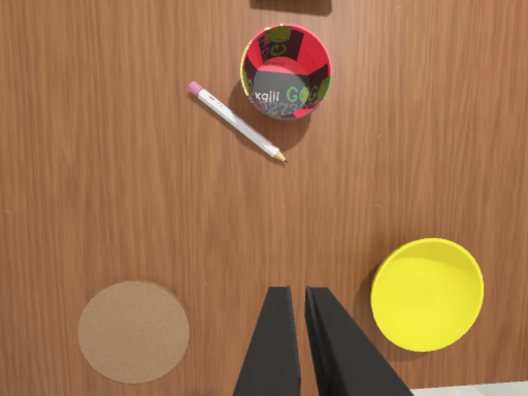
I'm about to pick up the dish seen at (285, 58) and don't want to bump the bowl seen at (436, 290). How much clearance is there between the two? 5.6 inches
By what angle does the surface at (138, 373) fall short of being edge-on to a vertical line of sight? 90 degrees
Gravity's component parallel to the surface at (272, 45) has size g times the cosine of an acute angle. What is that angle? 20 degrees
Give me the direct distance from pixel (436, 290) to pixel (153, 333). 11.2 inches
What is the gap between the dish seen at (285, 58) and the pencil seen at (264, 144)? 0.7 inches
